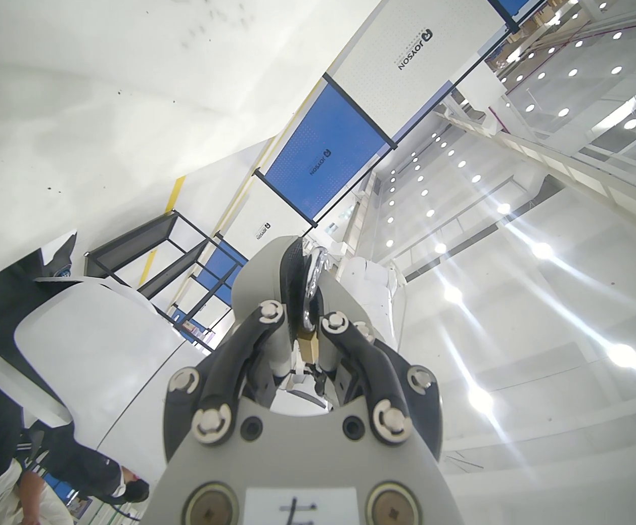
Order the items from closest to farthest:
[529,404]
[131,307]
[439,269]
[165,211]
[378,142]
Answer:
[131,307] → [165,211] → [378,142] → [529,404] → [439,269]

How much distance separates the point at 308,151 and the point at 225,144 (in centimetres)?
289.7

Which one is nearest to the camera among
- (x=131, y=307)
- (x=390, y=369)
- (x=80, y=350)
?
(x=390, y=369)

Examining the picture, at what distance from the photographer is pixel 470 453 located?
5.85m

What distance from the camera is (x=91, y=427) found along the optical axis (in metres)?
0.32

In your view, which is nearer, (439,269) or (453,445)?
(453,445)

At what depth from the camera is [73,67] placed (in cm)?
11.6

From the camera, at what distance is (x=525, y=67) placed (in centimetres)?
749.2

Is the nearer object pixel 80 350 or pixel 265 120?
pixel 80 350

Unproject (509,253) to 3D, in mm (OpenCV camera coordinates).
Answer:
(5540, -253, 6952)

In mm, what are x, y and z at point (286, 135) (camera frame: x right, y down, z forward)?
(-389, -1584, 2986)

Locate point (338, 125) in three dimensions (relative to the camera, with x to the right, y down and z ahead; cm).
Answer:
(23.8, -158.9, 278.7)

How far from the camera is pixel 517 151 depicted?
7.35 m

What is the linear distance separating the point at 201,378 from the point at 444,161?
35.462ft

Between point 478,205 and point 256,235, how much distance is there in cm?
742.5

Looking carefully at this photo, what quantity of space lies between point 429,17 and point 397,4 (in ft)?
1.06

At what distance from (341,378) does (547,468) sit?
7.93m

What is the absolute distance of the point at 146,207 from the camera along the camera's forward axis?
1.71 m

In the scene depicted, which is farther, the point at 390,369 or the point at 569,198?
the point at 569,198

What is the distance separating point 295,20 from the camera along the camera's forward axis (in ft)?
0.84

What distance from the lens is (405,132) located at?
2685 millimetres

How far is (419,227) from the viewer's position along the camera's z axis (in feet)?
28.57

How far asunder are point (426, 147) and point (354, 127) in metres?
8.34
